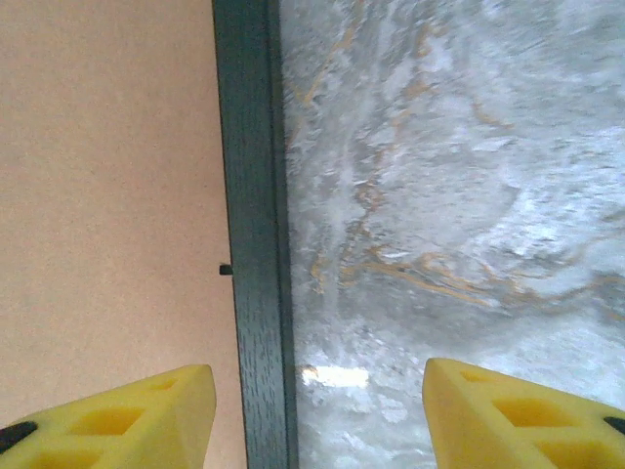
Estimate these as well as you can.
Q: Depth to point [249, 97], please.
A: About 13.9 cm.
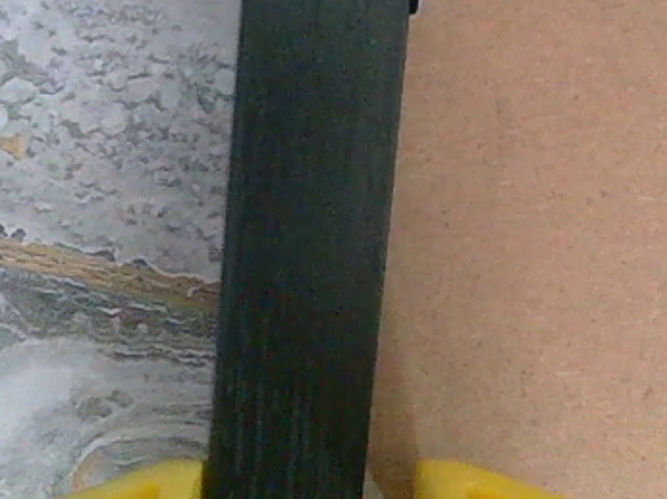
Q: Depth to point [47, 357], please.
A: About 10.6 cm.
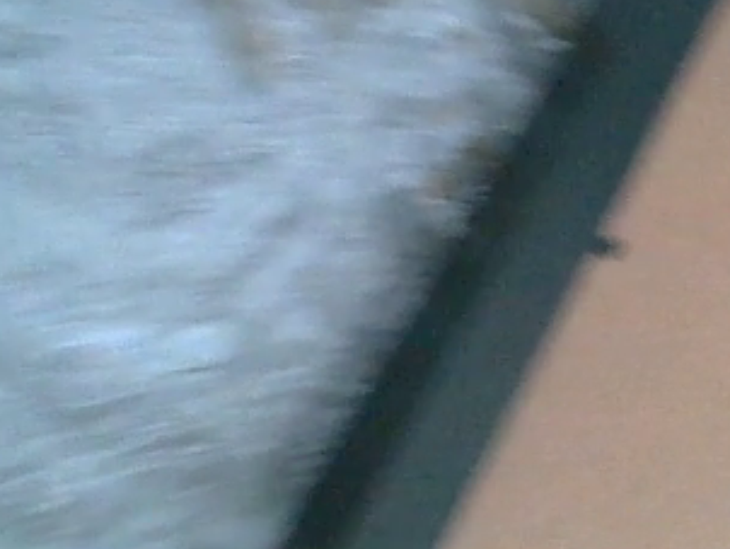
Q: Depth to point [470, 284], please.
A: About 18.6 cm.
